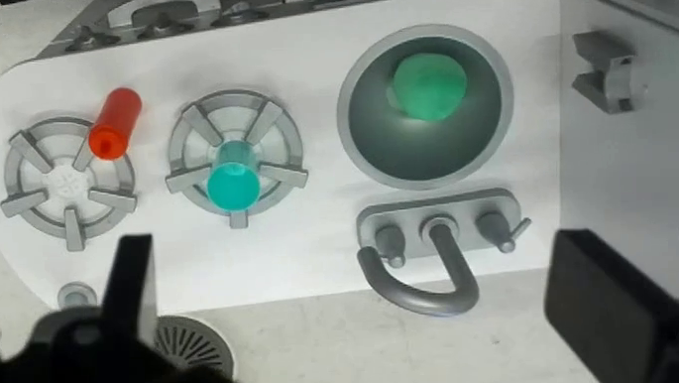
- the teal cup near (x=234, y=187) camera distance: 0.675 m
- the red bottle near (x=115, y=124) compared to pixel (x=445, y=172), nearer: the red bottle near (x=115, y=124)
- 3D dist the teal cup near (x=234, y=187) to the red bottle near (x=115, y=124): 0.124 m
